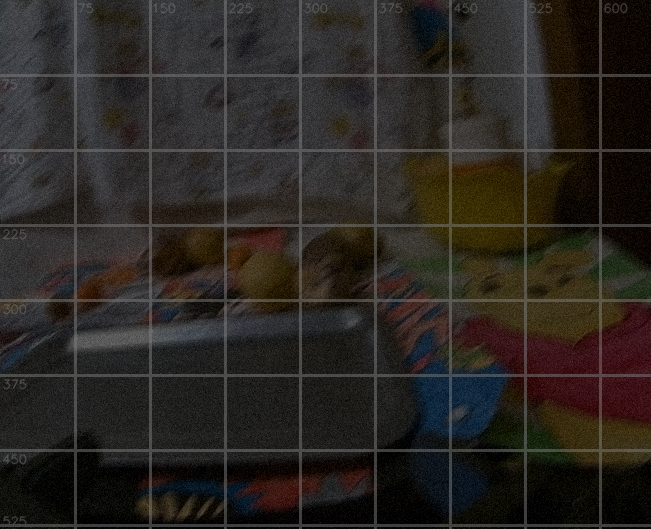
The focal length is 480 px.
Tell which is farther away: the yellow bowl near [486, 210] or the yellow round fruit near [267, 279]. the yellow bowl
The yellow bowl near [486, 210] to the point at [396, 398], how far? 31.8 cm
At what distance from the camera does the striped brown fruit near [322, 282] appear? 40.0 cm
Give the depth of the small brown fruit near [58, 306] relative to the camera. 47.0 cm
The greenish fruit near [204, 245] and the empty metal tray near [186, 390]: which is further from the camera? the greenish fruit
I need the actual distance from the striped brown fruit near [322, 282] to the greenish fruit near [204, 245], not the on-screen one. 26.0 cm
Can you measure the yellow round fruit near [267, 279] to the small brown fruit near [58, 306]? 24.7 cm
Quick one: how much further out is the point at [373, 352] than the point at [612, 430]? 10.0 cm
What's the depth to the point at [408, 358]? 29.6 cm
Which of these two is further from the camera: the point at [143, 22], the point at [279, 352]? the point at [143, 22]
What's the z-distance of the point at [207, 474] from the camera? 21.6 cm
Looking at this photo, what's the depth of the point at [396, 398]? 24.2 cm
